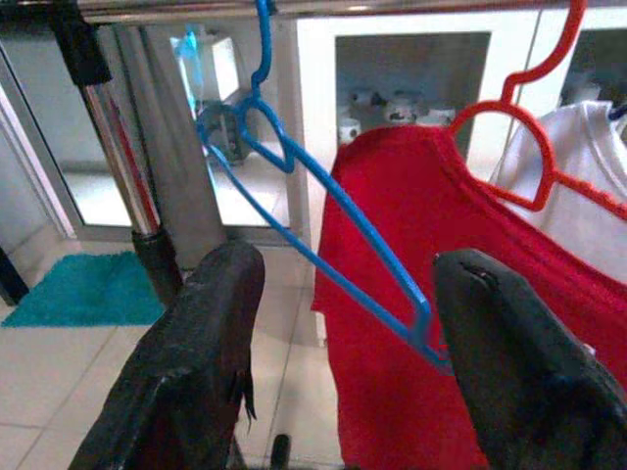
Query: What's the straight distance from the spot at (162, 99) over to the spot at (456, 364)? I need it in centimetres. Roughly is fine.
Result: 102 cm
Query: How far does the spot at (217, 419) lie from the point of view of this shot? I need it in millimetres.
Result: 66 mm
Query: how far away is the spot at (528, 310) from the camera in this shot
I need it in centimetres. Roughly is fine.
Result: 7 cm
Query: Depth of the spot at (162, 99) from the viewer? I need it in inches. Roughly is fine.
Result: 37 in
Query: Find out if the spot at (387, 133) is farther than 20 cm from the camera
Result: yes
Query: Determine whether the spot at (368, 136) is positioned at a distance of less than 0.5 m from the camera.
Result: yes
